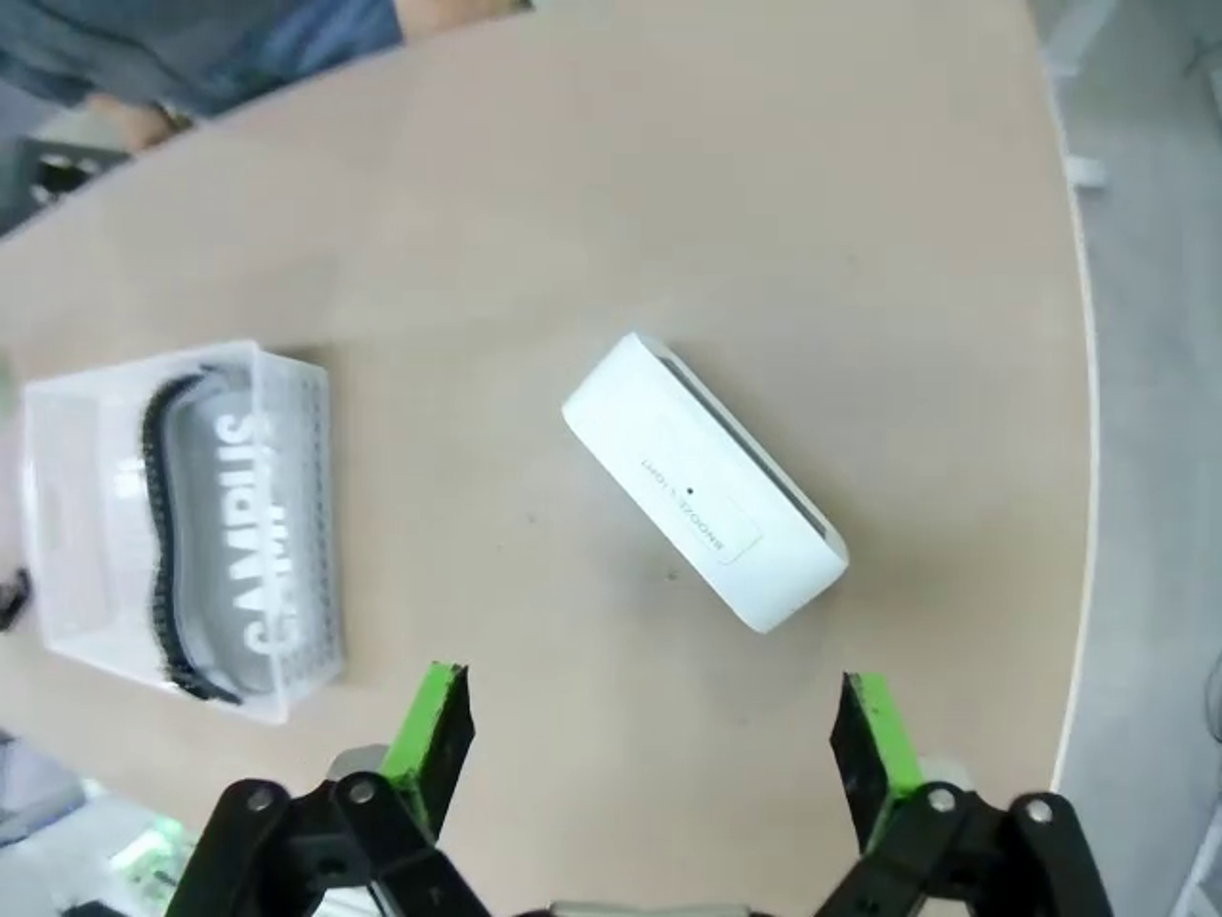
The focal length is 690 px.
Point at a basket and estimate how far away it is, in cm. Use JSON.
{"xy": [174, 365], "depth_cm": 35.2}
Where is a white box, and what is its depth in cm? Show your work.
Location: (705, 484)
Edges: (599, 362), (811, 600)
Apparent size = √((811 - 599)² + (600 - 362)²) = 319 px
Actual size ≈ 13.3 cm
Depth = focal length · actual size / apparent size = 690 · 13.3 / 319 = 28.8 cm
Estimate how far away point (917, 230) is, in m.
0.309
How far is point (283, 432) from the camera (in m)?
0.358
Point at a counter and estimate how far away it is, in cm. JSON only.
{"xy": [764, 191], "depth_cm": 32.8}
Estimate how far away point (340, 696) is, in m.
0.416
